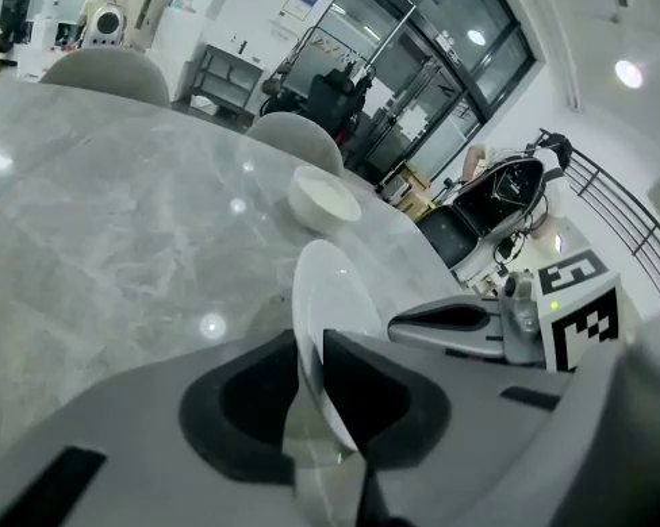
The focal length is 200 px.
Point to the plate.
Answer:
(322,283)

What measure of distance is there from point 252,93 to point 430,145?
130.35 inches

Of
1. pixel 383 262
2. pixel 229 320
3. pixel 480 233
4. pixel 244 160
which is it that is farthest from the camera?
pixel 480 233

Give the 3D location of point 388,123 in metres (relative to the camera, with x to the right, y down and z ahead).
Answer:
(1.060, -2.326, 2.919)

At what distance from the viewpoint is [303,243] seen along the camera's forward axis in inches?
9.15

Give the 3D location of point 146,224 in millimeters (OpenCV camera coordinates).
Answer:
(-145, -26, 122)

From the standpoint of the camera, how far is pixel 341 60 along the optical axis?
1.875 metres

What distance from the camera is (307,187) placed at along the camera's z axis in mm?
236

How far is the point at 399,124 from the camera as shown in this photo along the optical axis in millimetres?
2966

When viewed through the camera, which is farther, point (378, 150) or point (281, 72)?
point (378, 150)

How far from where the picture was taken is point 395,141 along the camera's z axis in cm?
319.3

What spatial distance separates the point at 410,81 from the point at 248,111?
2604 millimetres

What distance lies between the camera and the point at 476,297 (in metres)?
0.195

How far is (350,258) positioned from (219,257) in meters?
0.170

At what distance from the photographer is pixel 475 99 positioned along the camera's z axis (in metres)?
2.688

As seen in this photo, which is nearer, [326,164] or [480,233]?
[326,164]

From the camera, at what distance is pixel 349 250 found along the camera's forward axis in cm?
28.6

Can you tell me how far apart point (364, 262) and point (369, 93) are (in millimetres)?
3426
